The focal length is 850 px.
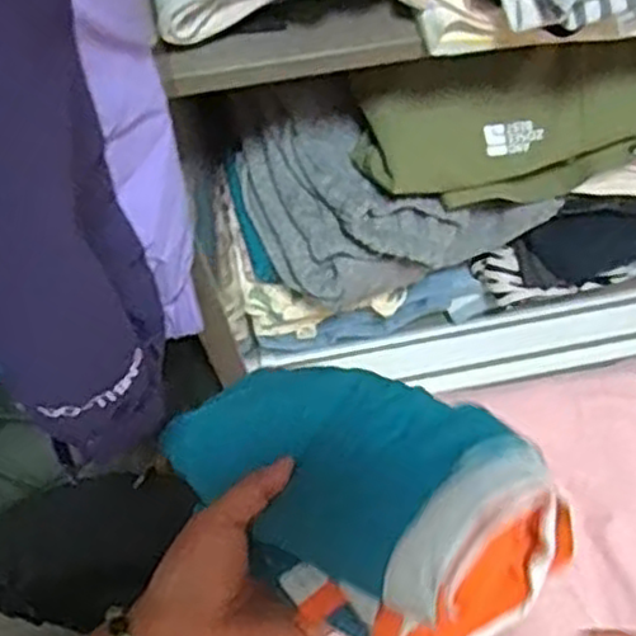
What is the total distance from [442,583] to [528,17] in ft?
1.15

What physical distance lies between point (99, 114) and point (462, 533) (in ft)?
0.64

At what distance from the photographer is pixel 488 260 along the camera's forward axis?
84.8 cm

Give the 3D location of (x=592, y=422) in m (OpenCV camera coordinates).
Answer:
(0.276, 0.105, 0.839)

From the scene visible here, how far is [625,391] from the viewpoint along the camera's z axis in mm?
852

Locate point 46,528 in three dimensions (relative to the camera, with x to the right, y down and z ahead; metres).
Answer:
(-0.234, 0.182, 0.747)

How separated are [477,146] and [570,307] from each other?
28.9cm

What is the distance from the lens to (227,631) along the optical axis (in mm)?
378

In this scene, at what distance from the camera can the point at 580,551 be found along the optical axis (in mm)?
791

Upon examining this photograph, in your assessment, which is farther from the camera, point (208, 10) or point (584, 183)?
point (584, 183)

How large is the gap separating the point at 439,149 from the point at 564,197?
15.1 cm

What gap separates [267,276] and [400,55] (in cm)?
28.6

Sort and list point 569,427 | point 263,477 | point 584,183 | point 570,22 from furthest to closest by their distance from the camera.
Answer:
point 569,427 → point 584,183 → point 570,22 → point 263,477

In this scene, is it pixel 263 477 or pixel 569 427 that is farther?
pixel 569 427

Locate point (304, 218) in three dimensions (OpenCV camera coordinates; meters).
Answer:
(-0.011, -0.084, 0.729)

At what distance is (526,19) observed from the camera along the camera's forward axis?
51.1 centimetres

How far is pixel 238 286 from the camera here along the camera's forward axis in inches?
32.76

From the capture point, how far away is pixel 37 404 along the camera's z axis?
1.046ft

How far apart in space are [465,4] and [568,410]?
45.7cm

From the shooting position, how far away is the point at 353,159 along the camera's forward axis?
0.72 m

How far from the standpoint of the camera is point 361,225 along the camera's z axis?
69.3 cm

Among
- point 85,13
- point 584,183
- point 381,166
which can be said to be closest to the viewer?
point 85,13
